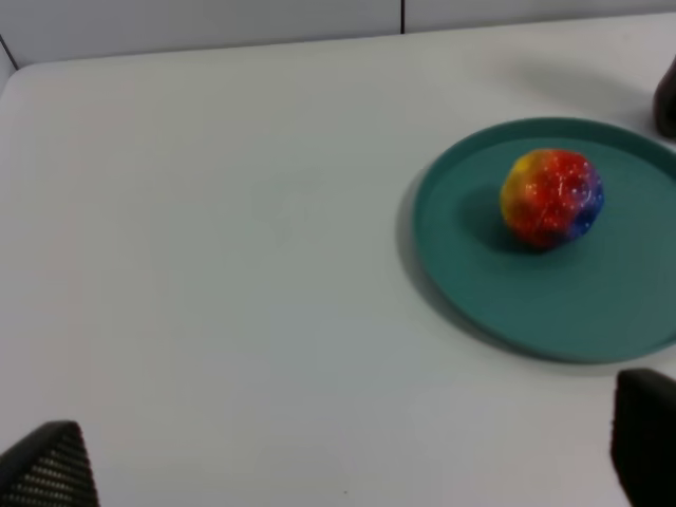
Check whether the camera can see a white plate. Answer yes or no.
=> No
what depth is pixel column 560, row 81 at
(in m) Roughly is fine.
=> 0.62
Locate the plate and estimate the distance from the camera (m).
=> column 560, row 306, 0.45 m
